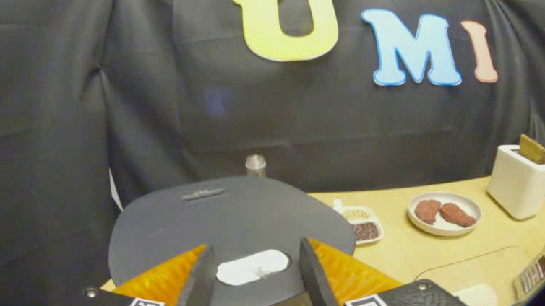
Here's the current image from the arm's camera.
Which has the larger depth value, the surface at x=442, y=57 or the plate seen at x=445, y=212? surface at x=442, y=57
